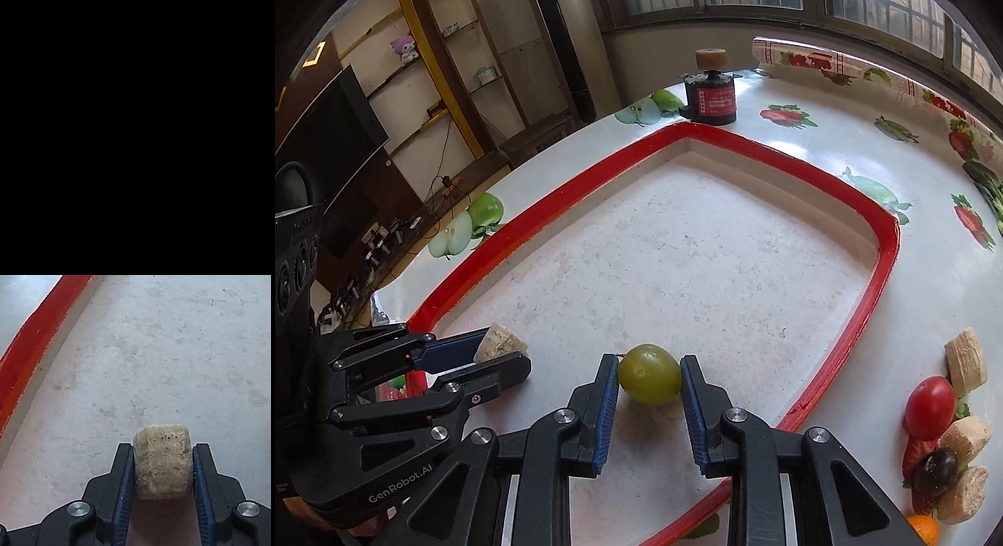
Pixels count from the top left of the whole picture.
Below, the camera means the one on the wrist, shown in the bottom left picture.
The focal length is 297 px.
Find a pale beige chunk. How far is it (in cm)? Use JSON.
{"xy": [163, 468], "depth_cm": 10.4}
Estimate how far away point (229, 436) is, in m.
0.141
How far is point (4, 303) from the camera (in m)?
0.176
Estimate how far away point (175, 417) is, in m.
0.144
